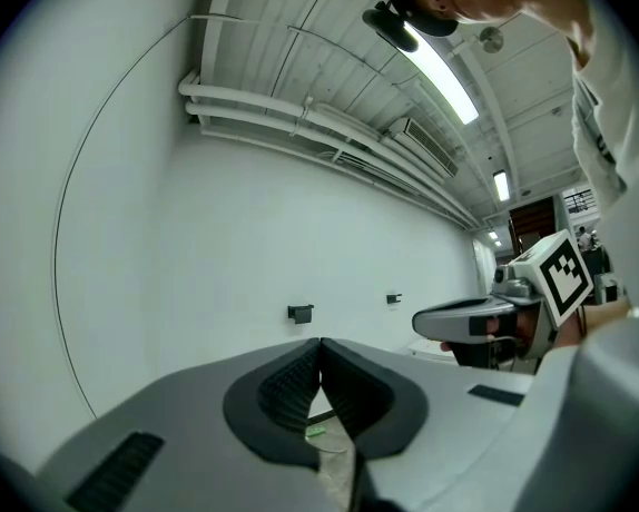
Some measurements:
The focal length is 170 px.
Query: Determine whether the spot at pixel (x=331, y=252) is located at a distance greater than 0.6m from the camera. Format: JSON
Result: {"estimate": true}
